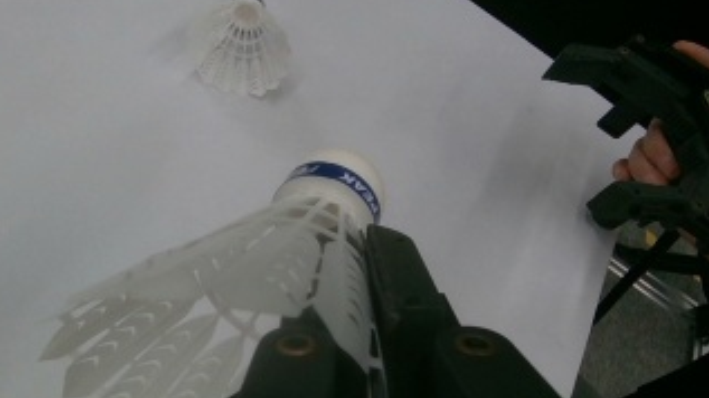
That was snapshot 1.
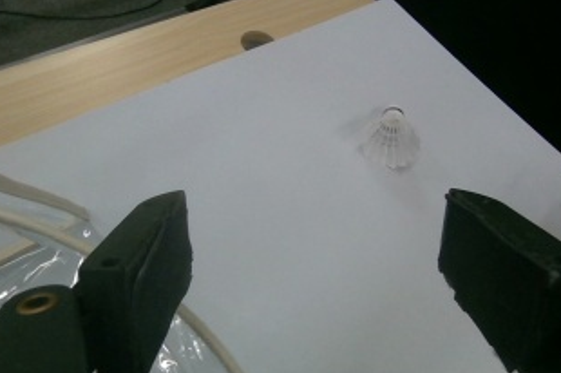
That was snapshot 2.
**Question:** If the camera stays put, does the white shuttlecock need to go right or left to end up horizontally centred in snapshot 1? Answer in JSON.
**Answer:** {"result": "right"}

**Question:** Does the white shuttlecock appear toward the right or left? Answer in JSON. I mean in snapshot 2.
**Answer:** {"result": "right"}

